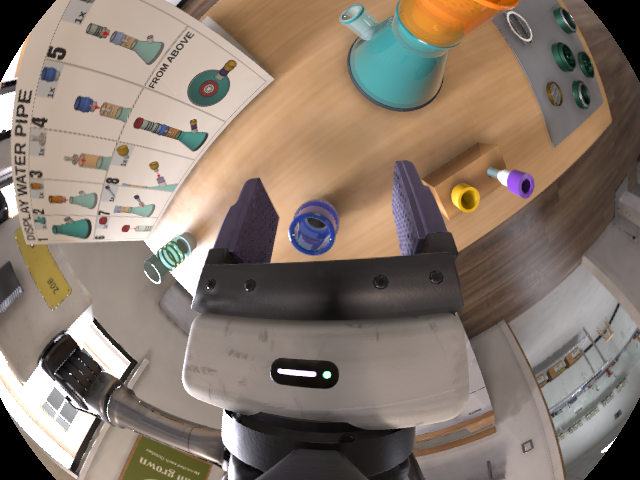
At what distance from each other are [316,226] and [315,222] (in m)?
0.012

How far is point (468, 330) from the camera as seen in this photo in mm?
1482

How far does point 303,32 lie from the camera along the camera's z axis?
19.0cm

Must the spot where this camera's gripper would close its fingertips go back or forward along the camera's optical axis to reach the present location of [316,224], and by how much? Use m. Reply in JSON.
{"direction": "forward", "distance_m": 0.178}

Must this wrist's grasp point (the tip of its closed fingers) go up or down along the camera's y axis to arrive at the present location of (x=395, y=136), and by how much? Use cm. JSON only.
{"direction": "up", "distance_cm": 10.5}

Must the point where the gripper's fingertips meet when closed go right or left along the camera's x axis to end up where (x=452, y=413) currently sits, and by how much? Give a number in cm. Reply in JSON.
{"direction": "right", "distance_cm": 2.9}

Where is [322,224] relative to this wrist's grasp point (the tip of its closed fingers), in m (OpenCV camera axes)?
(-0.002, 0.007, 0.178)

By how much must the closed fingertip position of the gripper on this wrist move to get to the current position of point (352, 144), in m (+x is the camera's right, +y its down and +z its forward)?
(0.036, -0.095, 0.131)

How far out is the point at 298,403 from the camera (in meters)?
0.045

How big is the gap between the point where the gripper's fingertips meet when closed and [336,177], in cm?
16.5

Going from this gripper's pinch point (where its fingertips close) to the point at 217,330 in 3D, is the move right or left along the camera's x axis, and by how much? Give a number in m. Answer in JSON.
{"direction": "left", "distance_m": 0.040}

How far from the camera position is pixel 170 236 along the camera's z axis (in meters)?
0.370

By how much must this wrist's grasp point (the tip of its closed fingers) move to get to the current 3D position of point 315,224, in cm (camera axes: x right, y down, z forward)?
(-1.2, 0.7, 17.7)

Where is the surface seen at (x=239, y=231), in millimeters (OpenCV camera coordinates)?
(-38, -4, 97)

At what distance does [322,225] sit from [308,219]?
0.071 ft

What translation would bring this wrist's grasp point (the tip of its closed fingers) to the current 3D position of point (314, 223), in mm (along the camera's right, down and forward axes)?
(-14, 6, 178)

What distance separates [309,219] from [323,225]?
0.071 ft

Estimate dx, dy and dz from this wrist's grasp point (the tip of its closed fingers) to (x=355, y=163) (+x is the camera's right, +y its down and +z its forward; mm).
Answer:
(41, -72, 142)

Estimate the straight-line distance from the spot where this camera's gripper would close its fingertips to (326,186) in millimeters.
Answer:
168

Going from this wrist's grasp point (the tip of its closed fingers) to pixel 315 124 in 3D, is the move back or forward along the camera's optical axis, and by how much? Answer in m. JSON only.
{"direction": "forward", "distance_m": 0.124}
